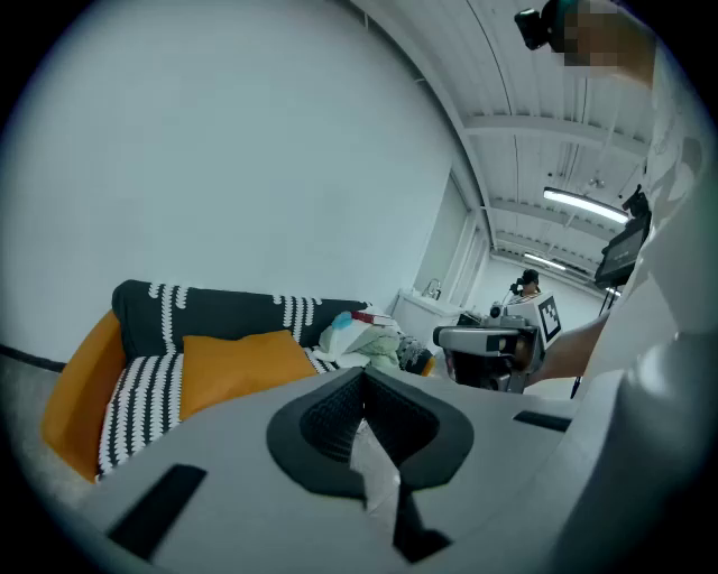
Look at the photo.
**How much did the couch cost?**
Can't tell from the photo.

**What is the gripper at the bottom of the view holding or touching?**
Its dark jaws seem to be closed on something pale and whitish, but it isn't clear what it is.

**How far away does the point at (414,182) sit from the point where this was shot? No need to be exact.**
It's about 1.3 m away.

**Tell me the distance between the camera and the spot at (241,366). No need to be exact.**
It's roughly 0.5 m from the lens.

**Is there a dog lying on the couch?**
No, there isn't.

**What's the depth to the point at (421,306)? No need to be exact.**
1.5 m.

